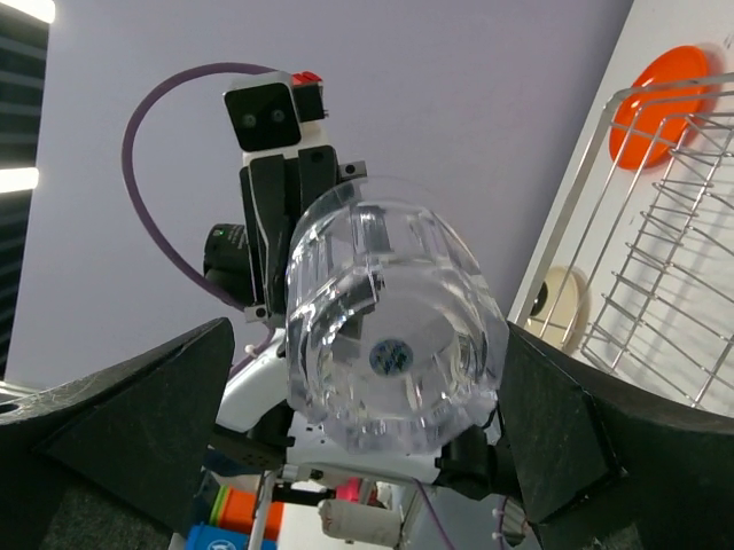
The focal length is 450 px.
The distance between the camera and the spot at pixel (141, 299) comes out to 81.5 cm.
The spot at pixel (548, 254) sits 54.2 cm from the camera.
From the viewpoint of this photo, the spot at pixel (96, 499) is 7.8 cm away.
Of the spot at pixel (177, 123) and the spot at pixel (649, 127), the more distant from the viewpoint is the spot at pixel (177, 123).
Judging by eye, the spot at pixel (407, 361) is 13.2 cm from the camera.
